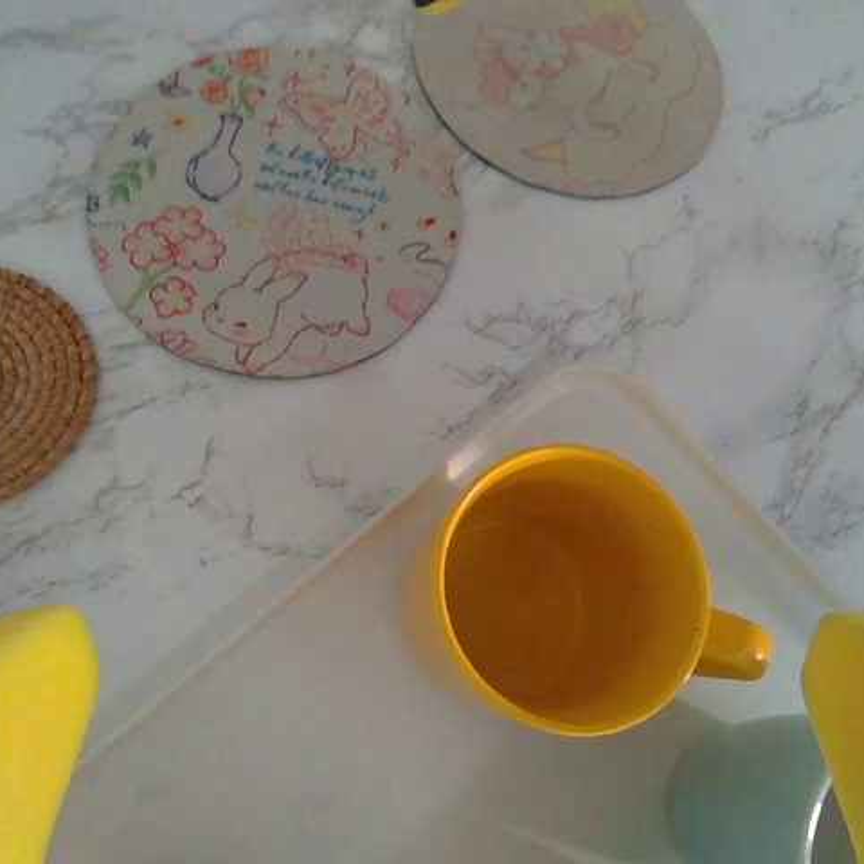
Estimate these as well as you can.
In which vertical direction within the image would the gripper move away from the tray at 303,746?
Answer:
up
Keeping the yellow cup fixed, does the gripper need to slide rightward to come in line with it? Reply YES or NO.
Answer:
YES
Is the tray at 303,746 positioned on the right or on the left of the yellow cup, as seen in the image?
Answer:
left
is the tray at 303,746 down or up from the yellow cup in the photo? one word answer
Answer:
down
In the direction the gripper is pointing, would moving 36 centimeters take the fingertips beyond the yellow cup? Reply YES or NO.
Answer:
YES
